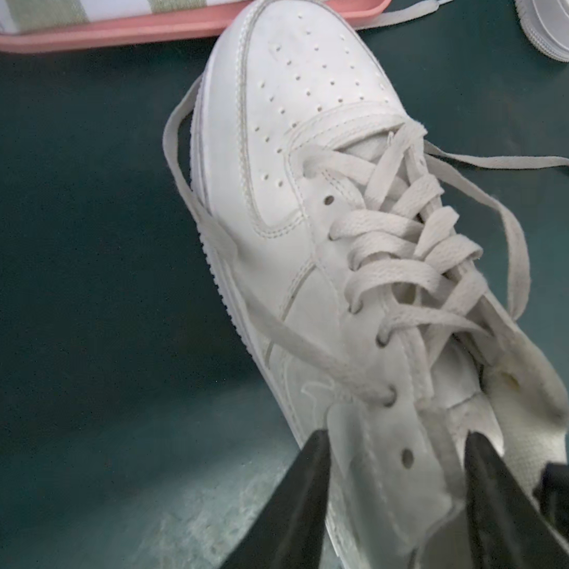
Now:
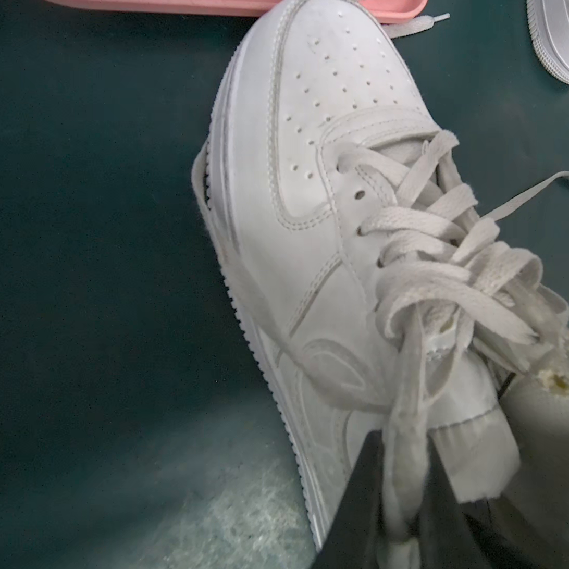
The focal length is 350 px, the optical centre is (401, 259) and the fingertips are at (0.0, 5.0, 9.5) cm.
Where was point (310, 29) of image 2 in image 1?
[271, 36]
